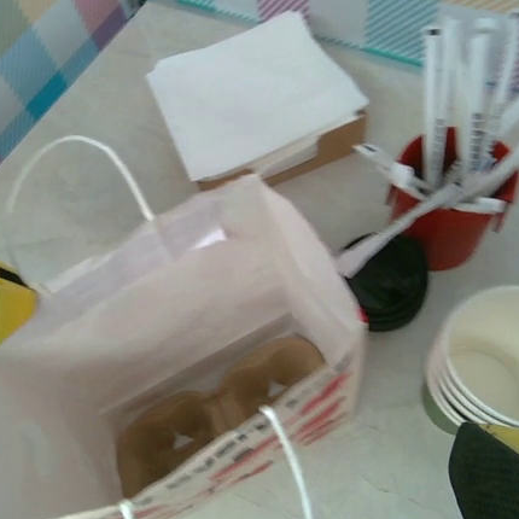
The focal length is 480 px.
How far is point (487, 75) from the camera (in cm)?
37.8
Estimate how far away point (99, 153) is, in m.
0.675
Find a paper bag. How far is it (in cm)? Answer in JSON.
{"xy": [192, 293], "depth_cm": 37.8}
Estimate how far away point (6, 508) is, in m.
0.263
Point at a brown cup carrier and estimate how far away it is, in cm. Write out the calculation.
Pixel: (202, 421)
Endpoints: (118, 468), (306, 340)
Apparent span = sqrt((306 - 118)^2 + (468 - 340)^2) = 227 px
Physical span ≈ 21.2 cm
Depth = focal length * physical span / apparent span = 480 * 21.2 / 227 = 44.8 cm
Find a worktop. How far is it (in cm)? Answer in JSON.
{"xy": [384, 476], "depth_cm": 42.7}
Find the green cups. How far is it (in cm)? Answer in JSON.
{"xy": [512, 344], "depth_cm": 33.4}
